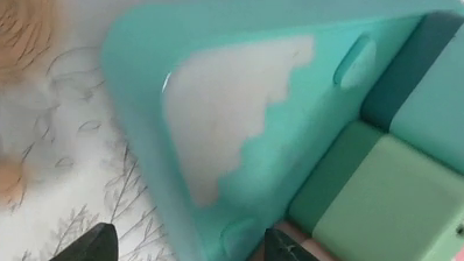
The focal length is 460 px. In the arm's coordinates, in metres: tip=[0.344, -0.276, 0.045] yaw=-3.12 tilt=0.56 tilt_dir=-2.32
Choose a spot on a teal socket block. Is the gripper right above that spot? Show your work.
Teal socket block: at (359, 26)
Spot straight below the gripper: (189, 235)
Offset right in the picture ≈ 0.048 m
Offset up in the picture ≈ 0.064 m
Picture right, in the arm's axes = (cos(yaw), sin(yaw)) = (cos(-3.12), sin(-3.12)) = (-1.000, -0.022)
Picture up, in the arm's axes = (-sin(yaw), cos(yaw)) = (0.022, -1.000)
Move = offset right × picture right + offset up × picture up = 0.048 × (-1.000, -0.022) + 0.064 × (0.022, -1.000) = (-0.047, -0.065) m
New position = tip + move = (0.344, -0.276) + (-0.047, -0.065) = (0.297, -0.341) m
Distance to move = √((-0.047)² + (-0.065)²) = 0.080 m
Lined up (within 0.02 m)? 0.080 ≥ 0.02, so no
